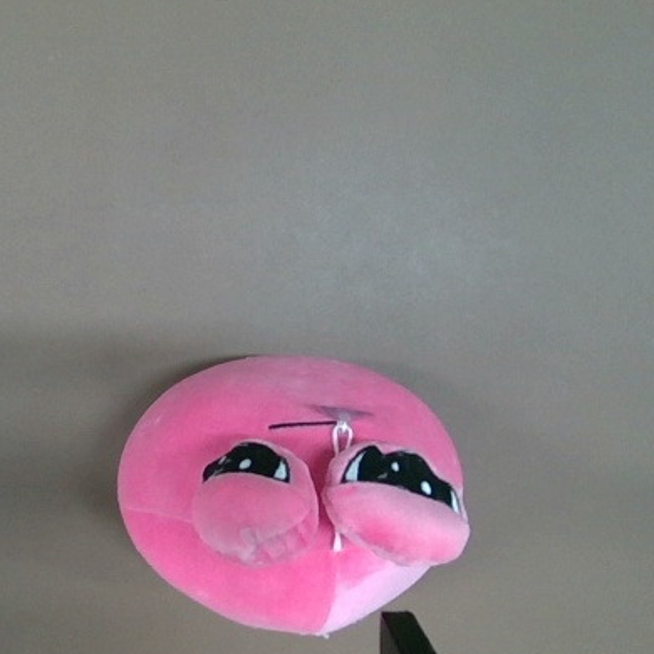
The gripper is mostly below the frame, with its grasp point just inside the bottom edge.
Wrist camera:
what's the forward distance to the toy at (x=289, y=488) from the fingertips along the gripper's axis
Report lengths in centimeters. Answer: 8.2 cm
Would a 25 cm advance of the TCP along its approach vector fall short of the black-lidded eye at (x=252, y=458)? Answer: No
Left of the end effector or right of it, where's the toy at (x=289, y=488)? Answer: Right
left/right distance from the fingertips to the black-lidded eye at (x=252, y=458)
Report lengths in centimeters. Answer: Right by 2.0 cm
